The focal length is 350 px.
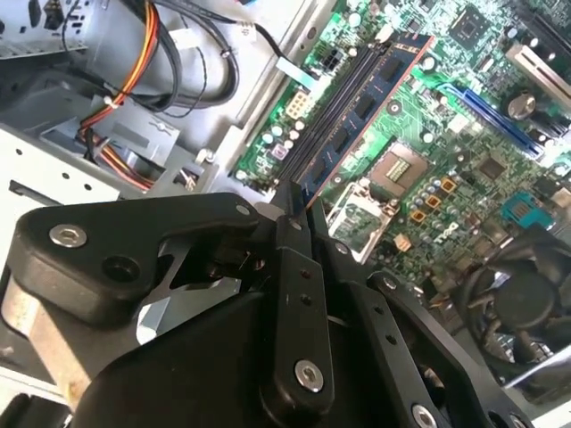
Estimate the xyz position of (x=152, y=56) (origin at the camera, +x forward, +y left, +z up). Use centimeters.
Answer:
(22.8, 8.6, 10.2)

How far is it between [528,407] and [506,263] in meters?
0.10

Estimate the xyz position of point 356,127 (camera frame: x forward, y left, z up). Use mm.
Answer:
(142, -29, 34)

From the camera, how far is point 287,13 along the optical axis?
262 mm

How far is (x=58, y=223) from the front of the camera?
0.07m

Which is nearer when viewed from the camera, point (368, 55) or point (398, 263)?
point (368, 55)

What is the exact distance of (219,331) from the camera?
0.235 ft

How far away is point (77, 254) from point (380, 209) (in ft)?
0.93

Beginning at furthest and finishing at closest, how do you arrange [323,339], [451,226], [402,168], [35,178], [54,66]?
1. [451,226]
2. [402,168]
3. [54,66]
4. [35,178]
5. [323,339]

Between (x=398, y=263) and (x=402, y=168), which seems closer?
(x=402, y=168)

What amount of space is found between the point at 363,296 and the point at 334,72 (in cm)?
21.6

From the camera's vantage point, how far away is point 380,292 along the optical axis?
100 mm

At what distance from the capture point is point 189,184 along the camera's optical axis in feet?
0.92

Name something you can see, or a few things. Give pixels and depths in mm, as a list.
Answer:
- ram (363, 104): 145 mm

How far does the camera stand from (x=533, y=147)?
0.960 feet

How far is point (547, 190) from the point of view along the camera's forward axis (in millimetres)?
299

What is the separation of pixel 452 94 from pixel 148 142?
9.20 inches

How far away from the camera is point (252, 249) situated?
0.365 feet
